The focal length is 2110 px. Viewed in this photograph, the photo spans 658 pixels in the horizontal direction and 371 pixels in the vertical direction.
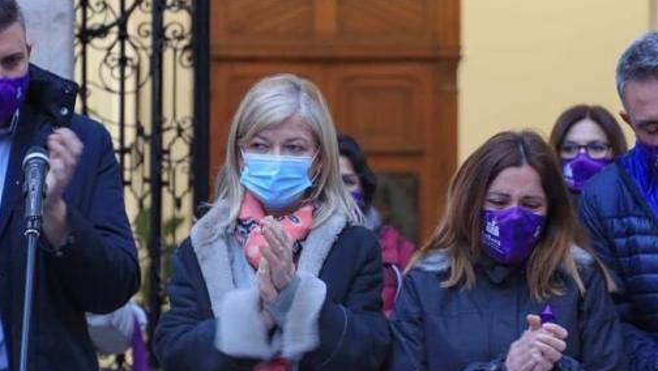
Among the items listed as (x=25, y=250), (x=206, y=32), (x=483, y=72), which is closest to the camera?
(x=25, y=250)

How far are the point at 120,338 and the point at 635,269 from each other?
85.2 inches

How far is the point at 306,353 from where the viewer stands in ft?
16.1

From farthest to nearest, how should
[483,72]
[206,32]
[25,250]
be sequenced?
[483,72], [206,32], [25,250]

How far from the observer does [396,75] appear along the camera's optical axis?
13365 mm

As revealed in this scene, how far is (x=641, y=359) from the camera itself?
5004 millimetres

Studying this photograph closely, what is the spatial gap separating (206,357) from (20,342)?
1.43ft

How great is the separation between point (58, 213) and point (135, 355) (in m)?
2.40

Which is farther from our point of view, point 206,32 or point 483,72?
point 483,72

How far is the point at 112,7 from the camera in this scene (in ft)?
25.3

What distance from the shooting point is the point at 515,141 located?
5160mm

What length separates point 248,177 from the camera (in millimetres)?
5168

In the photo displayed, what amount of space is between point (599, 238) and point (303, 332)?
818mm

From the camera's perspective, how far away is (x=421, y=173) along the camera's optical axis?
13.3 m

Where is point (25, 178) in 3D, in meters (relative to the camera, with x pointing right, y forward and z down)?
(-0.65, 4.48, -0.02)

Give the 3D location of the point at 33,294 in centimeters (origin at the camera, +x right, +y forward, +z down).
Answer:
(-62, 445, 23)

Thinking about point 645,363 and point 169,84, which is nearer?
point 645,363

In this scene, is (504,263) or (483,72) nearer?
(504,263)

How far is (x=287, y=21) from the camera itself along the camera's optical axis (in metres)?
13.2

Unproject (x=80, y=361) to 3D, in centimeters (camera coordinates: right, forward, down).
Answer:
(-59, 503, 42)

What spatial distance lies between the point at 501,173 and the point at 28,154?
4.01 ft

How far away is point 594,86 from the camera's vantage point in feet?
45.2

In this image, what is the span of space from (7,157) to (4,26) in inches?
12.7
